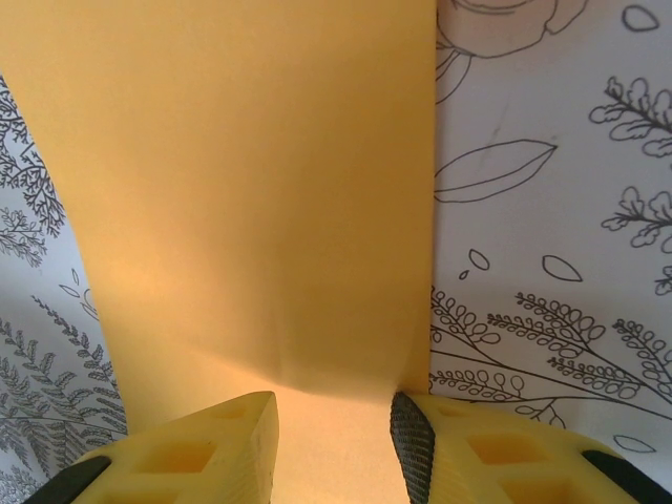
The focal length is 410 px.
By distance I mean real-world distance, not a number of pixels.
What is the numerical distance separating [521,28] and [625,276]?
1.65 inches

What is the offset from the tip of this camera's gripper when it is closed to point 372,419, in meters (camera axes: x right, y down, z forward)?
(0.007, 0.004, 0.002)

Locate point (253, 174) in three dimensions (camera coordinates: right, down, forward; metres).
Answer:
(-0.017, -0.016, 0.083)

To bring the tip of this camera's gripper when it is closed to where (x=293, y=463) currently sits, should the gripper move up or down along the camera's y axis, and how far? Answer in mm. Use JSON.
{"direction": "down", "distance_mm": 22}

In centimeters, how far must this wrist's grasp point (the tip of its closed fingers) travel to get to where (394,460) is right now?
1.9

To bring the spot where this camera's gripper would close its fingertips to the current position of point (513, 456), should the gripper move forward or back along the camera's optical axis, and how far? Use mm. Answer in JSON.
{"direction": "back", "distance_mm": 23}

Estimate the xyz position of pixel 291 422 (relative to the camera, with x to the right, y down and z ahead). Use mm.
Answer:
(-12, 44, 105)

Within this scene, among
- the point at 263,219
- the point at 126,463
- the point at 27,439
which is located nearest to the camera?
the point at 126,463

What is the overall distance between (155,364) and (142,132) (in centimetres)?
6.5

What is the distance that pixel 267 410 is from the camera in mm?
82

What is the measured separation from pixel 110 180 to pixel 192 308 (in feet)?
0.12

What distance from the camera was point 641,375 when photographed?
0.229ft

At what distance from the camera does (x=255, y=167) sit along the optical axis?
82 mm

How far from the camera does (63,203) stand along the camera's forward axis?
0.11 meters

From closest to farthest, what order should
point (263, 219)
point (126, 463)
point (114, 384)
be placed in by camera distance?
1. point (126, 463)
2. point (263, 219)
3. point (114, 384)

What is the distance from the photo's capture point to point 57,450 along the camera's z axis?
0.524ft

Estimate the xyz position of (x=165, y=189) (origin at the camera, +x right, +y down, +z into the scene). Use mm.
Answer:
(-39, -14, 92)

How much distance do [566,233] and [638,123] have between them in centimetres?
1.8

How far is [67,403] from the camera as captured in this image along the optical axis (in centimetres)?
14.4

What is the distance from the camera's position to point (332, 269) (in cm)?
8.5

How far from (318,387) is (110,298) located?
2.51 inches

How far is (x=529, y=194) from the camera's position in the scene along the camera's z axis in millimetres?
66

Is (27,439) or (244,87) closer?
(244,87)

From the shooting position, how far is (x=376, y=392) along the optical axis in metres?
0.09

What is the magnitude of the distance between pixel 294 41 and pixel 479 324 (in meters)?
0.06

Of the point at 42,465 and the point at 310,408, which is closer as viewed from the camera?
the point at 310,408

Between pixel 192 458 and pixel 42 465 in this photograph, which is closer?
pixel 192 458
